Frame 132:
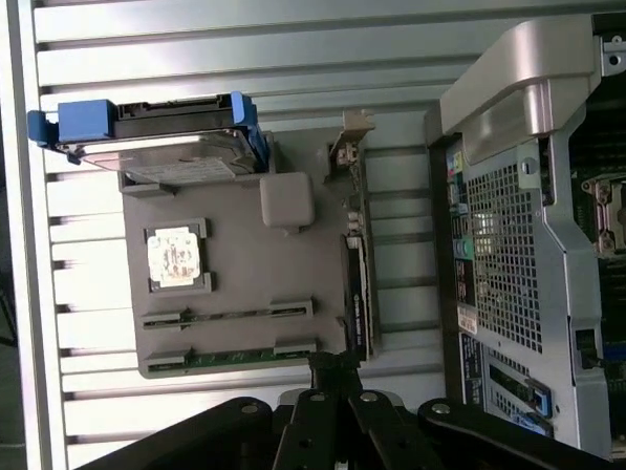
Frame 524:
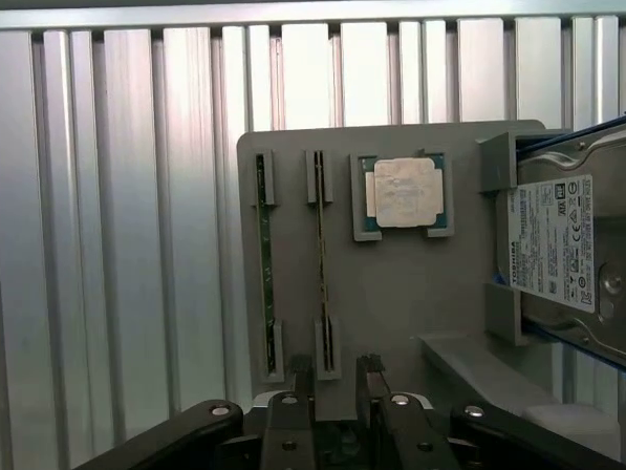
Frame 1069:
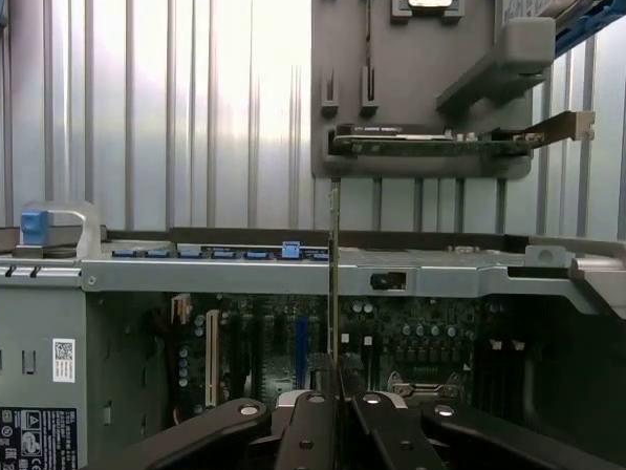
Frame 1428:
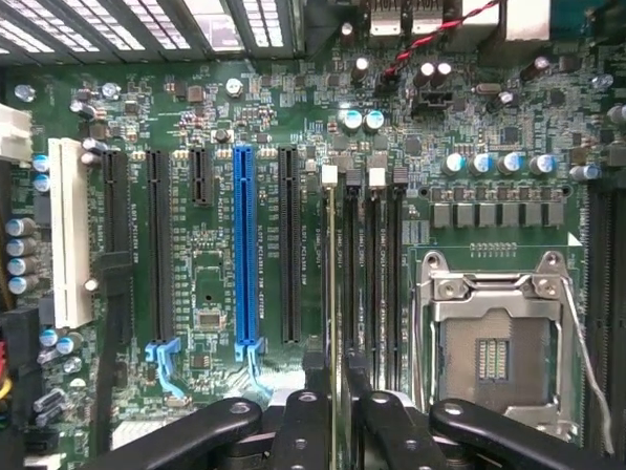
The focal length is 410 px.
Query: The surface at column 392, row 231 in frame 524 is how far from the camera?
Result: 27.3cm
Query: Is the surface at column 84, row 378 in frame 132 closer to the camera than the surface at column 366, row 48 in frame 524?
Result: No
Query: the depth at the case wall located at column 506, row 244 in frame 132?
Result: 26.2cm
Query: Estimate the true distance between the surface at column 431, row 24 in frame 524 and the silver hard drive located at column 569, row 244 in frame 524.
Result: 17.4cm
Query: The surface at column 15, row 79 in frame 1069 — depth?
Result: 38.7cm
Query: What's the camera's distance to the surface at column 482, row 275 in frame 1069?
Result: 23.5cm
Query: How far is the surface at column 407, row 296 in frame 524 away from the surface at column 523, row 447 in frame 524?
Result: 19.1cm
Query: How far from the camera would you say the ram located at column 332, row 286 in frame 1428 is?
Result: 18.6cm
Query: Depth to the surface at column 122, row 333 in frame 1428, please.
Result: 18.8cm
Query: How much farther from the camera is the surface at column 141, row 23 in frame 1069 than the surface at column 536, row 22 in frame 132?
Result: 17.7cm
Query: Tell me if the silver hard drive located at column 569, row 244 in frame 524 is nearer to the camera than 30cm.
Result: Yes
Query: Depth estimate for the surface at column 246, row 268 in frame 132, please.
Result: 35.9cm
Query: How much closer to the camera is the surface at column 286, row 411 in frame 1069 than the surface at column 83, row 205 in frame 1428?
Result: 8.5cm
